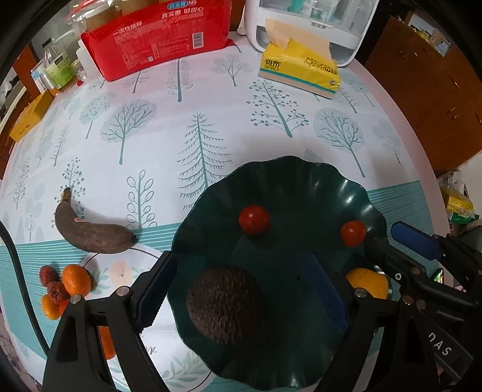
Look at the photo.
**Does the cherry tomato at <253, 219> measure less than 2.3 inches from side to side? (yes/no)**
Yes.

**I'm trying to tell which is farther from the camera, the yellow tissue pack at <297, 57> or the cherry tomato at <253, 219>. Reply in plain English.**
Comparing how far the yellow tissue pack at <297, 57> and the cherry tomato at <253, 219> are from the camera, the farther is the yellow tissue pack.

